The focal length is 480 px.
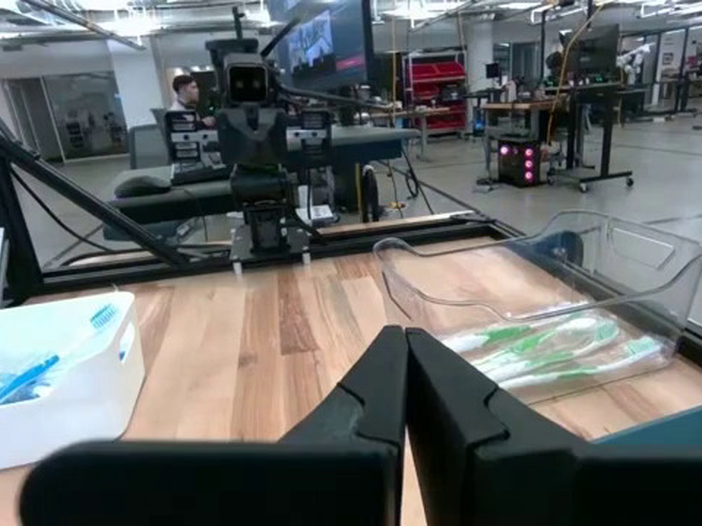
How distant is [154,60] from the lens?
4437mm

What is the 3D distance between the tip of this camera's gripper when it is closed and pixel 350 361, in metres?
0.364

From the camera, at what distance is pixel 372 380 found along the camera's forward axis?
0.249ft

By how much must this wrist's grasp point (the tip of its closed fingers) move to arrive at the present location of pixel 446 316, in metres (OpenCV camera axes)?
(0.096, 0.042, 0.426)

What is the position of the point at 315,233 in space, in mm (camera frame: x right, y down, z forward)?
(-59, -49, 790)

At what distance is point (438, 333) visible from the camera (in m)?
0.500

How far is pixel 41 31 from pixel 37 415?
5.173 meters

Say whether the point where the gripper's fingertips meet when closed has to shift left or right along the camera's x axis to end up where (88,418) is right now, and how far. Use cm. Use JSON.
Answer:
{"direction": "left", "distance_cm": 21.4}

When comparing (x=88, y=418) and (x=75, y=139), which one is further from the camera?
(x=75, y=139)

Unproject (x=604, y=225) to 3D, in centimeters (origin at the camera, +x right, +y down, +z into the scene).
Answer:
(30.2, -4.4, 55.4)

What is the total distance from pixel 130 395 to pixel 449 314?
0.333 metres

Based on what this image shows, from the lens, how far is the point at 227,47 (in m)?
0.567

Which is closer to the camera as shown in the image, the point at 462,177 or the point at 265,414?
the point at 265,414

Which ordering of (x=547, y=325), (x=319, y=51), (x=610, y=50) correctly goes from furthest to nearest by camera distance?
1. (x=610, y=50)
2. (x=319, y=51)
3. (x=547, y=325)

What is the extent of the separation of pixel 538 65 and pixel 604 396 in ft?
17.688

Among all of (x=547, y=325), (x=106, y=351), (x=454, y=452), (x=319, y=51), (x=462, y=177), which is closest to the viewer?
(x=454, y=452)

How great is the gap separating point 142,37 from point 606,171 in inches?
184.59

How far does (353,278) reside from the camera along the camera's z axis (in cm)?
67.8

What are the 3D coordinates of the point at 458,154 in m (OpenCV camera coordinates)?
(1.257, -1.269, 5.498)

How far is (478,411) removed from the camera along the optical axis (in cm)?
6.5

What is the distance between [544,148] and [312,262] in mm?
4844

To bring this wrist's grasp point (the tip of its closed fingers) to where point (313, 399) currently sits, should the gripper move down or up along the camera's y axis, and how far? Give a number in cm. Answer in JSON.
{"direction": "down", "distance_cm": 10.0}

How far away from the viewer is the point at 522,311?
20.95 inches

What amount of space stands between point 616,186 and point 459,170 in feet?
5.250

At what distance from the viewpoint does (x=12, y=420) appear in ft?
1.137

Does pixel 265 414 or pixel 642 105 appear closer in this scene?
pixel 265 414

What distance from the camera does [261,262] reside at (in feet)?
2.459
